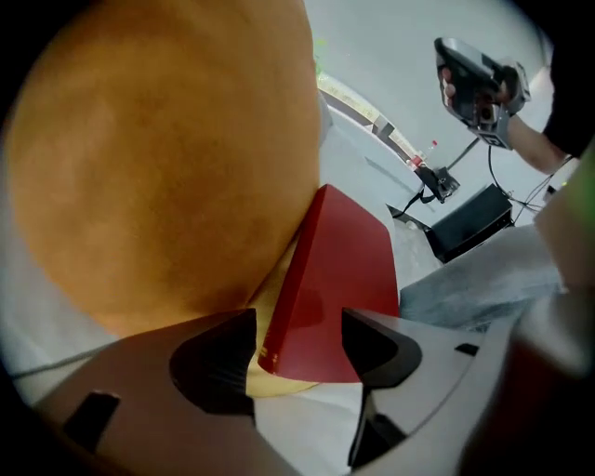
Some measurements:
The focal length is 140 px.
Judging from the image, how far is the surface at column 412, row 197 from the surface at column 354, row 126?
72.5 centimetres
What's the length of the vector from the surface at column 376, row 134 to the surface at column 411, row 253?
105.7 centimetres
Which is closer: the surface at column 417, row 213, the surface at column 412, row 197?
The surface at column 412, row 197
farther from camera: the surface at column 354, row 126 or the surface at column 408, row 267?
The surface at column 408, row 267
